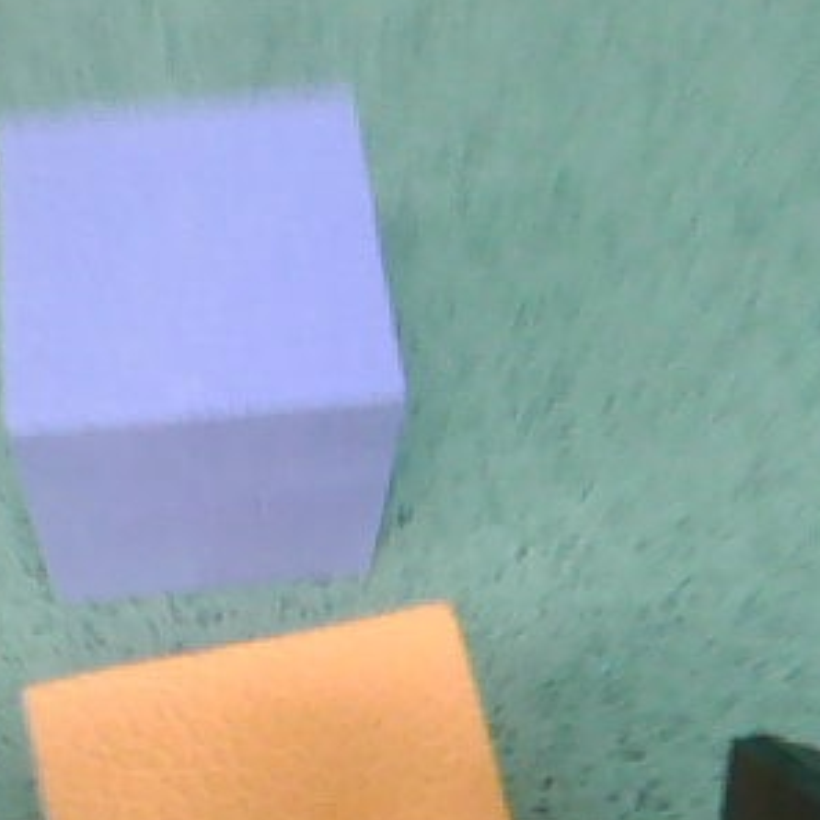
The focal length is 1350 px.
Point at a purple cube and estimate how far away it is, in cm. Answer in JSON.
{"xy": [200, 340], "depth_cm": 20.5}
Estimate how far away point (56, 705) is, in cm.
17.8
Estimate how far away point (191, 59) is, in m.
0.313
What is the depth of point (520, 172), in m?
0.297
